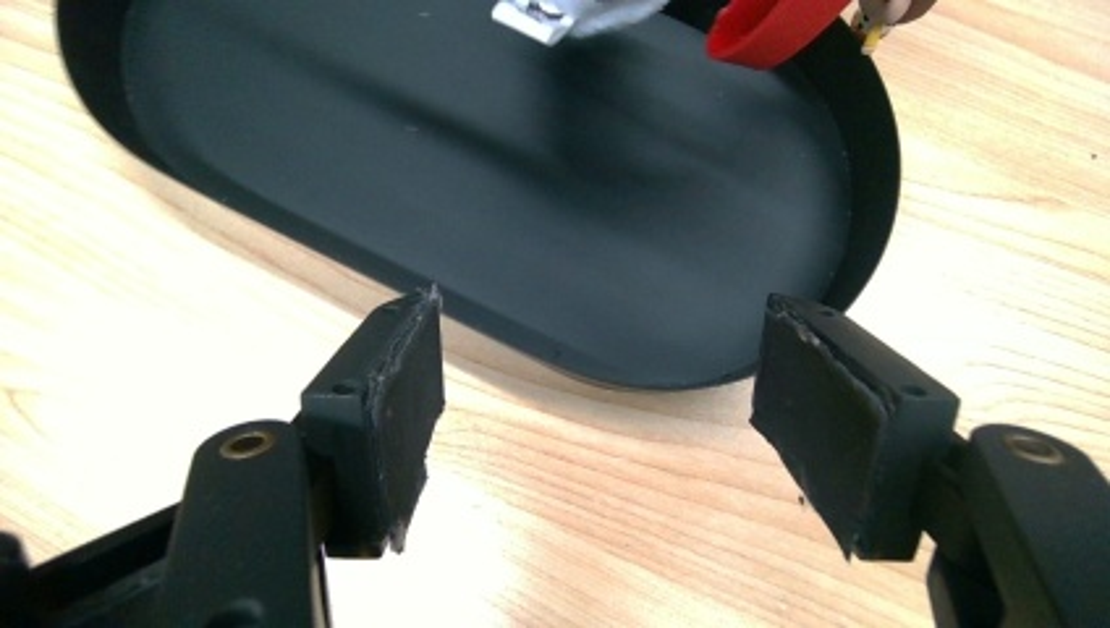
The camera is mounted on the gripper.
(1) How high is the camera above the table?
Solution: About 201 mm.
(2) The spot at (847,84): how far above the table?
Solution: About 17 mm.
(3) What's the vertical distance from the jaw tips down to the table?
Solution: About 89 mm.
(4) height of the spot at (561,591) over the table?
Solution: About 0 mm.
